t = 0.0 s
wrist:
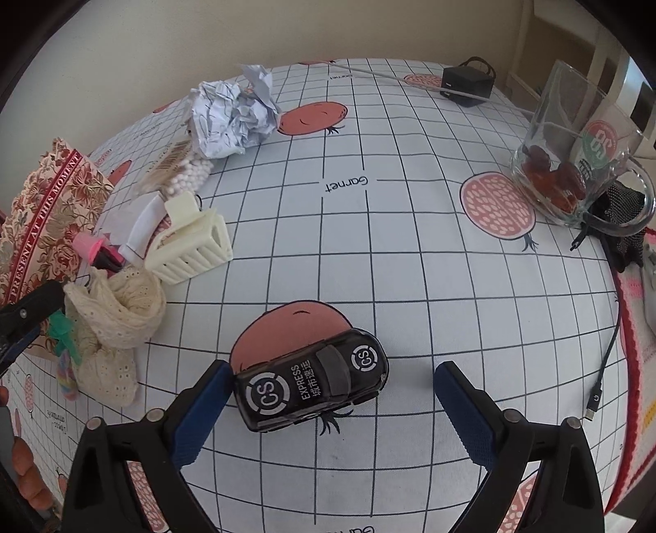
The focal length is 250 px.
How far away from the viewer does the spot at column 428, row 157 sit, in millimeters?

Approx. 166 millimeters

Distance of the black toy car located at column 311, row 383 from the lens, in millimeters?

Approx. 94 millimeters

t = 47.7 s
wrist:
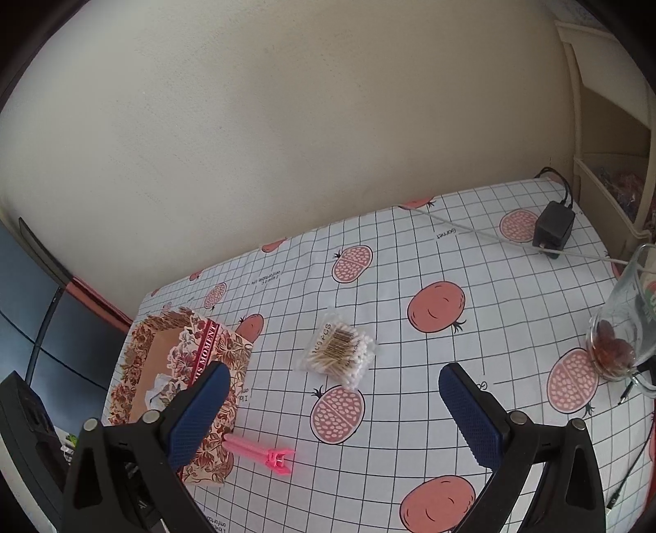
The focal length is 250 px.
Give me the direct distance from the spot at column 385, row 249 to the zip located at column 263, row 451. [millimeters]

Approx. 310 millimeters

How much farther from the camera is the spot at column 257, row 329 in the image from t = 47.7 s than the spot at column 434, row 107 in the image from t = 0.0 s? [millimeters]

190 millimeters

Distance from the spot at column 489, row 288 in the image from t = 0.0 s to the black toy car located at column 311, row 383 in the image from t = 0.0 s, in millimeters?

Approx. 111 millimeters

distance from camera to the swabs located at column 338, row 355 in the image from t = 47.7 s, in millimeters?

Approx. 258 millimeters

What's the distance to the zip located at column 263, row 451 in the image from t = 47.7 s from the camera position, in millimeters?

Approx. 236 millimeters

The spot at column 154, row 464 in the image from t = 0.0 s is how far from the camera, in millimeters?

Approx. 41 millimeters

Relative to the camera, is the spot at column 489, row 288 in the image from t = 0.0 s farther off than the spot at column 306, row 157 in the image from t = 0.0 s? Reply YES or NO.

NO

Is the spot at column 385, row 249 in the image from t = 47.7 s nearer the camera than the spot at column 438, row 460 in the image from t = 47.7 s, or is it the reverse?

The spot at column 438, row 460 in the image from t = 47.7 s

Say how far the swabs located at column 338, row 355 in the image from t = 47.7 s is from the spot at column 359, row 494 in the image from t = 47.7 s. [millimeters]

Approx. 152 millimeters

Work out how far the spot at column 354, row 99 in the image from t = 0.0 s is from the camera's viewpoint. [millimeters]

Approx. 208 millimeters

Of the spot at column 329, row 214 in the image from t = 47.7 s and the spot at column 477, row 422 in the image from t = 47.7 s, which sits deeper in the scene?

The spot at column 329, row 214 in the image from t = 47.7 s

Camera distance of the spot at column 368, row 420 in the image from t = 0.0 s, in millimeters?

Approx. 110 millimeters

